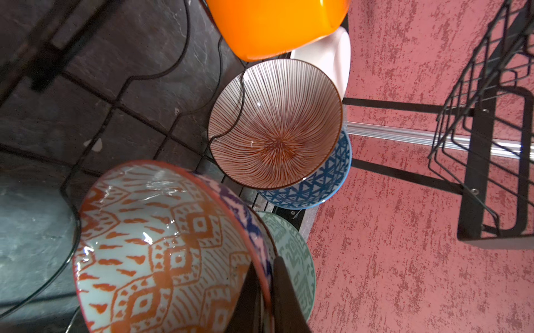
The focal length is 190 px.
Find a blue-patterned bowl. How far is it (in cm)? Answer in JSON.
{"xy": [323, 184], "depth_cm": 20.1}
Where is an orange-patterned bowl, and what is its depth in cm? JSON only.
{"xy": [162, 244], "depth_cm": 13.0}
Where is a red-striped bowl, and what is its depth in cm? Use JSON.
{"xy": [274, 123], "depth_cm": 20.0}
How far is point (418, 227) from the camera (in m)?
0.560
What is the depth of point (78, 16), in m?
0.100
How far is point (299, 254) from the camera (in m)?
0.191
